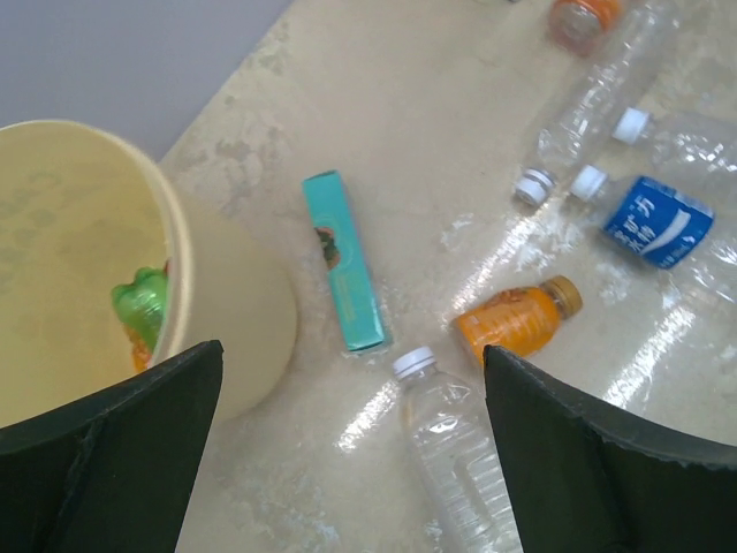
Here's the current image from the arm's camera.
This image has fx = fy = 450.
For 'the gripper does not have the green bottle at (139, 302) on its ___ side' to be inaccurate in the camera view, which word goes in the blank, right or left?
left
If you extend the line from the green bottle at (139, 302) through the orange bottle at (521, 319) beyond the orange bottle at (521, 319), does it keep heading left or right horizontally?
right
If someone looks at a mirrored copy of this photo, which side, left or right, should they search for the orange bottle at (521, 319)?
left
